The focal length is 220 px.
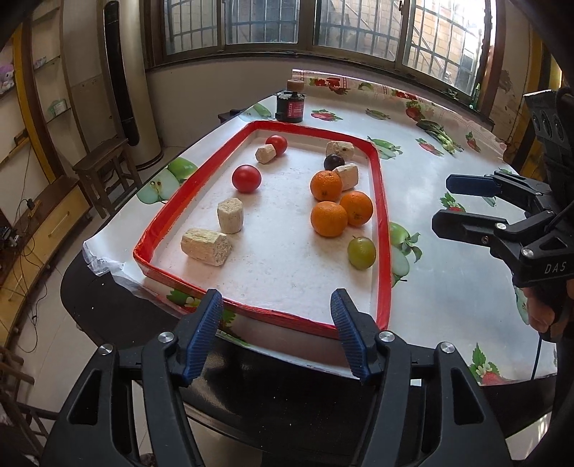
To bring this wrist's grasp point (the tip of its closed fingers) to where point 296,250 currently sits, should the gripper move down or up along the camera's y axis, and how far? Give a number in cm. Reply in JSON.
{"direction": "up", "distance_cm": 2.1}

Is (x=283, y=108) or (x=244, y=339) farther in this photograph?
(x=283, y=108)

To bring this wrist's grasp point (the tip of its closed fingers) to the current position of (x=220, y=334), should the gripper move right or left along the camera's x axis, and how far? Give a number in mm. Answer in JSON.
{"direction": "left", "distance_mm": 35}

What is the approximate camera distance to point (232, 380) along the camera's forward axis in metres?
0.122

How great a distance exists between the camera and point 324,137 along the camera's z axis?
1.077 feet

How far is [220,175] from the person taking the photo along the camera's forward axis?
0.895ft

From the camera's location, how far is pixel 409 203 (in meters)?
0.259

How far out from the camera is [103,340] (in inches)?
5.07

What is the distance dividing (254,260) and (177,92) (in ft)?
6.380

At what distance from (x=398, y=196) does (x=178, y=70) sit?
1899 millimetres

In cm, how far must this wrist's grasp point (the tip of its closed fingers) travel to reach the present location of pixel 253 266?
6.1

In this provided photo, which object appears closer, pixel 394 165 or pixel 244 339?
pixel 244 339

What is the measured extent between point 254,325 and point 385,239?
13.4cm

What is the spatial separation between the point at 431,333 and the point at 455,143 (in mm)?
659

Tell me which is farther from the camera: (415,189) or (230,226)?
(415,189)

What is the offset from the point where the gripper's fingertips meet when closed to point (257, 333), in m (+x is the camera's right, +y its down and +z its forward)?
(-0.013, 0.034, 0.014)

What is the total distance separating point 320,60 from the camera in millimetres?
1049

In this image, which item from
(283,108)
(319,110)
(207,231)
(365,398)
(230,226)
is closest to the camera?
(365,398)

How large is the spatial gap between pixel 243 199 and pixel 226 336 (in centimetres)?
15.7

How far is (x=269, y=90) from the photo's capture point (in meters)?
1.306

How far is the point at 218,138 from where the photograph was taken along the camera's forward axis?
0.321 metres

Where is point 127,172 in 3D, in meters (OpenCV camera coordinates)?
(-1.147, -0.484, 1.379)

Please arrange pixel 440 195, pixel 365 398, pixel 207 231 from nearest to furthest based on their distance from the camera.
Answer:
1. pixel 365 398
2. pixel 207 231
3. pixel 440 195

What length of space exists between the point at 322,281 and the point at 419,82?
151.1 cm

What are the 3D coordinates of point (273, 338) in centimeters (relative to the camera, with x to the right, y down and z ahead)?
(-0.2, 7.1, 14.2)

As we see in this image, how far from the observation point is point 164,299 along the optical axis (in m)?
0.142

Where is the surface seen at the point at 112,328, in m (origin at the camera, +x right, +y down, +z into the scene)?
(-0.138, 0.078, 0.136)
